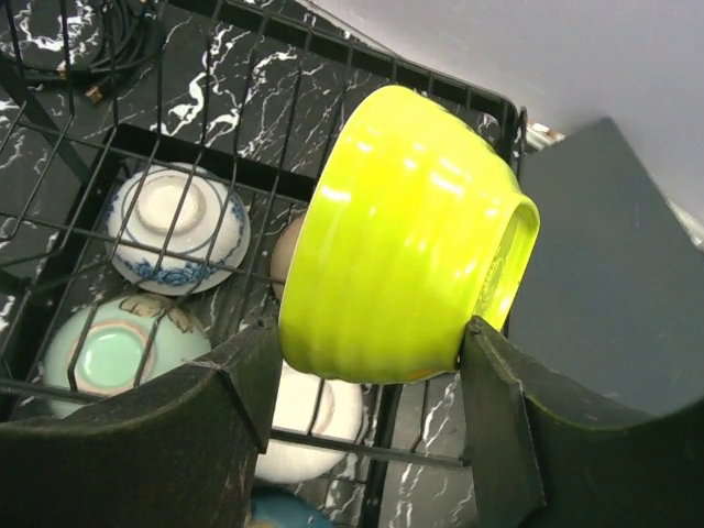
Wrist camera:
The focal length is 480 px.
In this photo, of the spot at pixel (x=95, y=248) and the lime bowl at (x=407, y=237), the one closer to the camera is the lime bowl at (x=407, y=237).
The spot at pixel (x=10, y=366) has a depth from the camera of 357 millimeters.
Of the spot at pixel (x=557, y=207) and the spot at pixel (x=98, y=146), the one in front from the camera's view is the spot at pixel (x=98, y=146).
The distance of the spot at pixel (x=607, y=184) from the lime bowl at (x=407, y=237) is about 493 millimeters.
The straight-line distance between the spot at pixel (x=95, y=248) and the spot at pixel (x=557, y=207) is 456 millimeters.
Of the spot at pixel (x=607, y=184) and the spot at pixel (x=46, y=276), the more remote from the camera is the spot at pixel (x=607, y=184).
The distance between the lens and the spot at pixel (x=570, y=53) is 502 millimeters.
